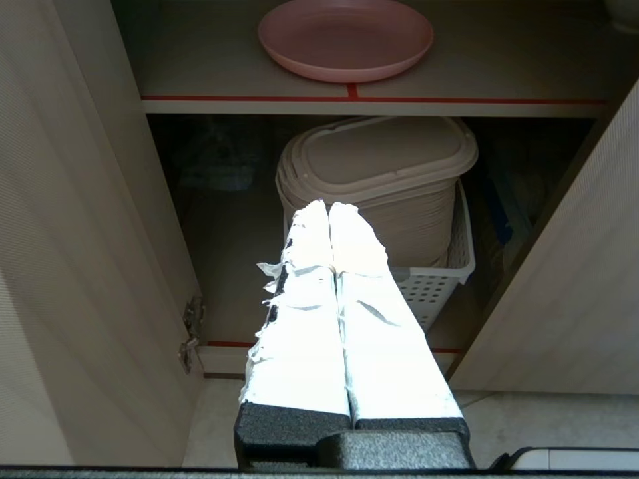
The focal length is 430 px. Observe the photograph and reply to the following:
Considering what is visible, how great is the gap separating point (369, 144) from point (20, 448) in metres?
0.465

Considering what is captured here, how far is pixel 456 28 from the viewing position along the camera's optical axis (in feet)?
1.819

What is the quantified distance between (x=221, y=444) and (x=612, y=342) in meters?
0.585

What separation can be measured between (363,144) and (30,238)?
0.392m

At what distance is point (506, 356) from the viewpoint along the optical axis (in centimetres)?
62.3

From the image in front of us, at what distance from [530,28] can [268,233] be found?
55.6cm

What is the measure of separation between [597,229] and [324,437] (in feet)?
1.437

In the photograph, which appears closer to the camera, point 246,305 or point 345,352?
point 345,352

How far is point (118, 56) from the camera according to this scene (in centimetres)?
38.3

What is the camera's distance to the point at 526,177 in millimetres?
684

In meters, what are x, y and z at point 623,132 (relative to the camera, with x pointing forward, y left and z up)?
(0.333, -0.224, 0.079)

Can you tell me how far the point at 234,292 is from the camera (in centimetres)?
79.3

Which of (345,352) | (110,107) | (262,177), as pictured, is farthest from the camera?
(262,177)

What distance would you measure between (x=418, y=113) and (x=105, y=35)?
1.003 feet

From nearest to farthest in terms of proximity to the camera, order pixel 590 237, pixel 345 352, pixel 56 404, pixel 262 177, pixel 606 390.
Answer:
pixel 345 352
pixel 56 404
pixel 590 237
pixel 606 390
pixel 262 177

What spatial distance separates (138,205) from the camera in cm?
43.4

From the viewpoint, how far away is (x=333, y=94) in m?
0.457

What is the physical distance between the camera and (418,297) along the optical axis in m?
0.636

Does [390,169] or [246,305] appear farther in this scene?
[246,305]

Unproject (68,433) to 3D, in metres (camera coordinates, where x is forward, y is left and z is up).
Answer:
(0.327, 0.199, -0.154)

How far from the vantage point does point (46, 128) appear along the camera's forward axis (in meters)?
0.284

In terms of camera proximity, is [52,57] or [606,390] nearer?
[52,57]

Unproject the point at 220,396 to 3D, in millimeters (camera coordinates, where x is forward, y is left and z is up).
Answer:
(739, 172, -273)
